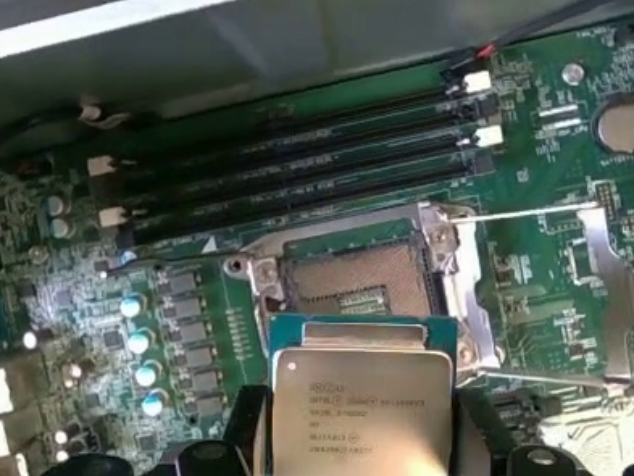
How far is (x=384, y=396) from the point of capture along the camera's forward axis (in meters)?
0.139

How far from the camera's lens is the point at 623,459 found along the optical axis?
257mm

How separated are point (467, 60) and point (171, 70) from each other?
0.364ft

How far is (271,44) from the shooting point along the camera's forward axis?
0.187m

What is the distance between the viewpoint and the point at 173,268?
0.872 feet

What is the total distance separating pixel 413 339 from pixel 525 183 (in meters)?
0.133

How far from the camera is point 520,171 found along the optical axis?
25.4 centimetres

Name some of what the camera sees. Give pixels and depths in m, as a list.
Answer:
- cpu [362,421]: 0.139 m

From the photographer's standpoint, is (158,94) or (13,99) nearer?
(13,99)

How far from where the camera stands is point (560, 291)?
25.5 centimetres

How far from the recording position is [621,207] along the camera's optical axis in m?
0.252

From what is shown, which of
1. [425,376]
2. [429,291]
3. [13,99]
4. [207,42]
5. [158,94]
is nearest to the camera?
[425,376]

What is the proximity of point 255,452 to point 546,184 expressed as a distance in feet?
0.593

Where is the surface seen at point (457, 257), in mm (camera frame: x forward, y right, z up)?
(248, 55, -8)

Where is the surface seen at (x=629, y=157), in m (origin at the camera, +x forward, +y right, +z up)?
(0.250, 0.124, 0.032)

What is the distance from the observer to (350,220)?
10.15 inches

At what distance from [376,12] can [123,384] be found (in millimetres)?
187

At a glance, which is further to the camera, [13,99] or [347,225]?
[347,225]
